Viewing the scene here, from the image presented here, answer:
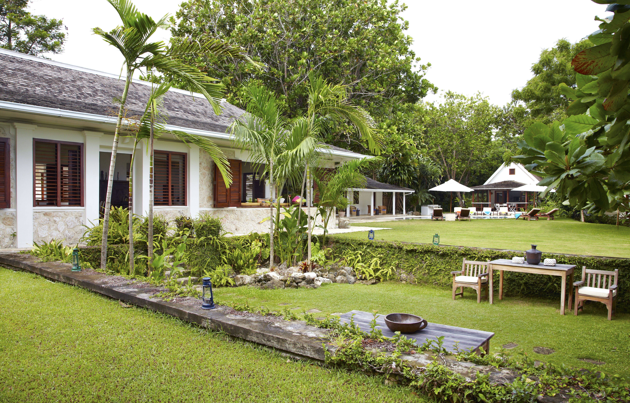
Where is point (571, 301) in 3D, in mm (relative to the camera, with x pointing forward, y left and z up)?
(6043, -3845, -1504)

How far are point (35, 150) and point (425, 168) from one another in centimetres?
2579

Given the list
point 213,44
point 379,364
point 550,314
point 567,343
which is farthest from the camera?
point 213,44

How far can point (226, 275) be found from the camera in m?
7.64

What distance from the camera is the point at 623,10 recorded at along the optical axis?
1.49 m

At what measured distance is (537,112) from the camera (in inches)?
866

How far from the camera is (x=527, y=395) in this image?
7.68 feet

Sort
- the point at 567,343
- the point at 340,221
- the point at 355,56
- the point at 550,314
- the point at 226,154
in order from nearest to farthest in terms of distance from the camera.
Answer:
the point at 567,343, the point at 550,314, the point at 226,154, the point at 340,221, the point at 355,56

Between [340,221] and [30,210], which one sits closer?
[30,210]

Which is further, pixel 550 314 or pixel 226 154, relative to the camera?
pixel 226 154

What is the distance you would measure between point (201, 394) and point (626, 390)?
2666 mm

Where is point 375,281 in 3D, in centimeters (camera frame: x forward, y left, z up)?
(805, -121, -159)

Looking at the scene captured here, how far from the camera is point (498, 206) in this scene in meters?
29.9

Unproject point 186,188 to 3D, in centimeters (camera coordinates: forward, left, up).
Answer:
(1137, 363, 37)

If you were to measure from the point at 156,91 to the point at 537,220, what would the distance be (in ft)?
73.9

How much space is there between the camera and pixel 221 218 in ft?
33.3

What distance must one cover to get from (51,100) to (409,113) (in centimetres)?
1654

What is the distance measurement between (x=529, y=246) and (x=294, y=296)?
315 inches

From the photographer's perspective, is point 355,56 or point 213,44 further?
point 355,56

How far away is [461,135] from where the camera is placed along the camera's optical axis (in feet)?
116

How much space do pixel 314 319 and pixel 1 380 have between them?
2.51 m

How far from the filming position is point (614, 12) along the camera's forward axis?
1.57m

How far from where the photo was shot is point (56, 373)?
10.1 ft
